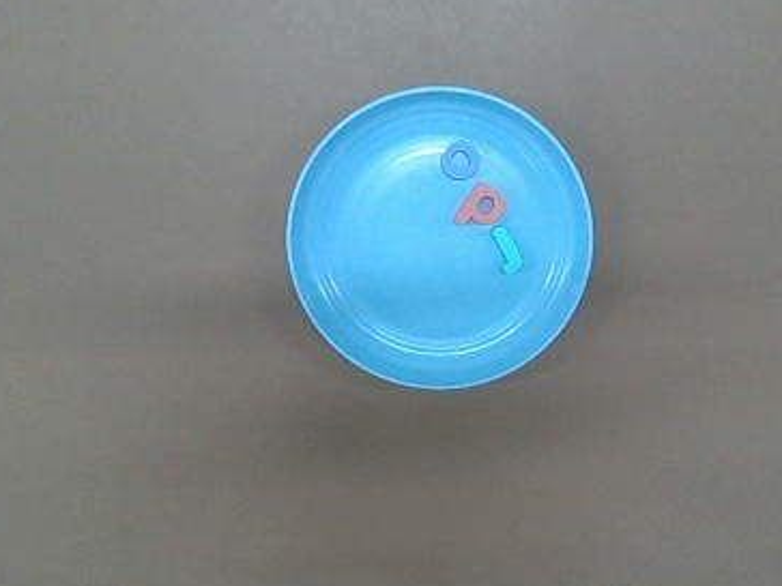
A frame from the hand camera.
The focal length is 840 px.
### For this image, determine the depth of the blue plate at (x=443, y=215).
21.7 in

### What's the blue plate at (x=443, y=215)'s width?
7.8 in

